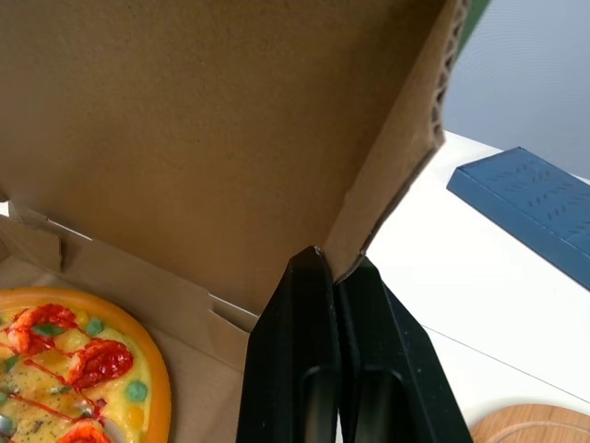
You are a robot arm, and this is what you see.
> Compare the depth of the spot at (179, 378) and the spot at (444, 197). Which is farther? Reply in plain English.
Of the spot at (179, 378) and the spot at (444, 197), the more distant from the viewpoint is the spot at (444, 197).
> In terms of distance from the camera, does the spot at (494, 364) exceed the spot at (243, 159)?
Yes.
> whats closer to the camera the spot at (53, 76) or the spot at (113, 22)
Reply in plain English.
In the comparison between the spot at (53, 76) and the spot at (113, 22), the closer to the camera is the spot at (113, 22).
